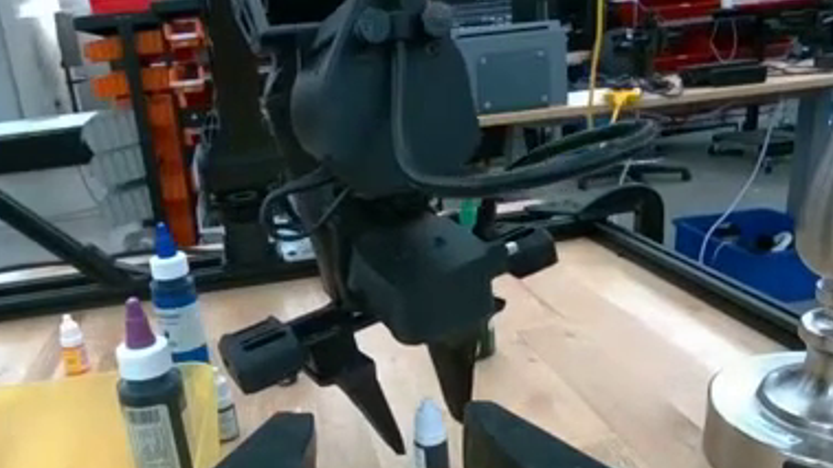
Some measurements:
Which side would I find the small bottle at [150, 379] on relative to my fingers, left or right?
left
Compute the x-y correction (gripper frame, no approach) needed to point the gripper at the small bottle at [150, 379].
9.7cm left, 10.2cm down
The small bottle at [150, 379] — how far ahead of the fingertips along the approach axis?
22.1cm
